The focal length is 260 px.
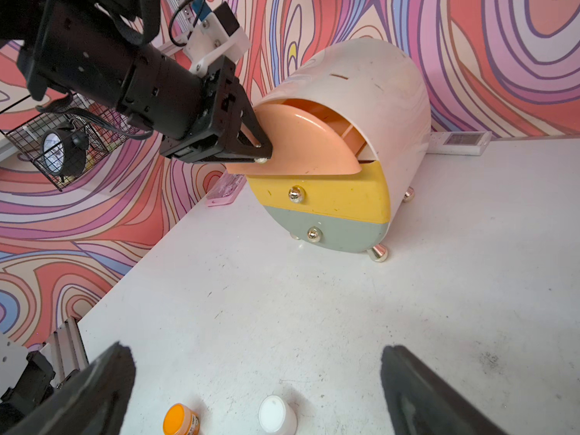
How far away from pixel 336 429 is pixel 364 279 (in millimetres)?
178

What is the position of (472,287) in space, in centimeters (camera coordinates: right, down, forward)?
(21.5, 7.7, 33.8)

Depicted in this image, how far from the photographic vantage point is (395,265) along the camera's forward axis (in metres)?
0.395

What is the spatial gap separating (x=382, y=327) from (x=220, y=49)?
0.351 m

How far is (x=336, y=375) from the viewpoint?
321mm

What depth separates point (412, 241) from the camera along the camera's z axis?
41.3cm

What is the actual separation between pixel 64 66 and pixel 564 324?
475 millimetres

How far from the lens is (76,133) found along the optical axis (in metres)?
0.474

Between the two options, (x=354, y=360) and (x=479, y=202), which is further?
(x=479, y=202)

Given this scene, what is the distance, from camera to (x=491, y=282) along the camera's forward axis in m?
0.336

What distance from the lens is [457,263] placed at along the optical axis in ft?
1.195

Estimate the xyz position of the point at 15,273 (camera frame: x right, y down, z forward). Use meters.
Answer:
(-0.644, 0.123, 0.538)

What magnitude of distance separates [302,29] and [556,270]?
595 millimetres

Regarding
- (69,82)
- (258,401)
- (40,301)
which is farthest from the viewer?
(40,301)

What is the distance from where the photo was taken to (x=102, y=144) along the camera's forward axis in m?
0.524

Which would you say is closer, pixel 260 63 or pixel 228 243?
pixel 228 243

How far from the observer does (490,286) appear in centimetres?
33.2

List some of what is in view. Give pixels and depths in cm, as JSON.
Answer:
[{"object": "cabinet", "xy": [364, 81], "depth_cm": 29.7}, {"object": "peach drawer", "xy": [304, 142], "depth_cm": 28.3}]
